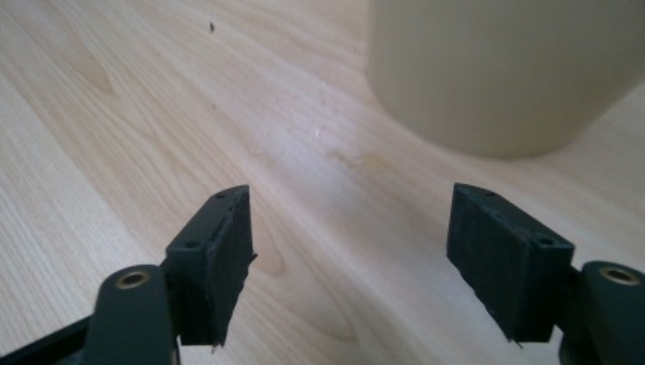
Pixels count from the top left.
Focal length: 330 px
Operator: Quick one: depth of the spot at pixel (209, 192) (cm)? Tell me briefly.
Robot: Maybe 16.3 cm.
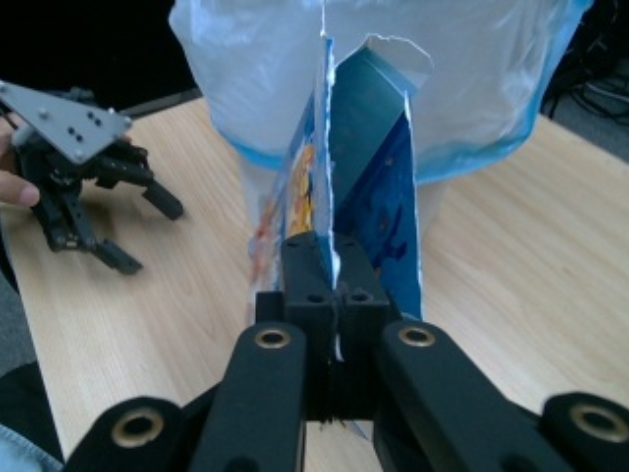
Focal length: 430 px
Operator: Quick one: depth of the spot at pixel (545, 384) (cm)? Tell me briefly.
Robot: Maybe 32.6 cm.
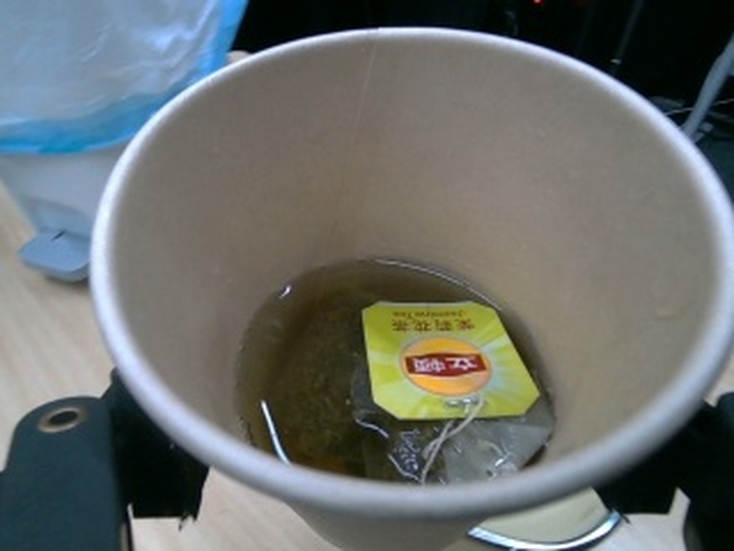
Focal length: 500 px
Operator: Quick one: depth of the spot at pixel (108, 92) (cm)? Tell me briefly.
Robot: Maybe 29.0 cm.
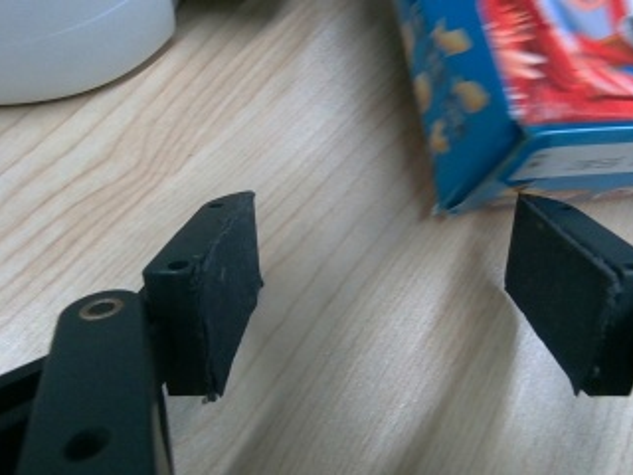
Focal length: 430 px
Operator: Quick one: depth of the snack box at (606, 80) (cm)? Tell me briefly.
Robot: Maybe 7.6 cm.
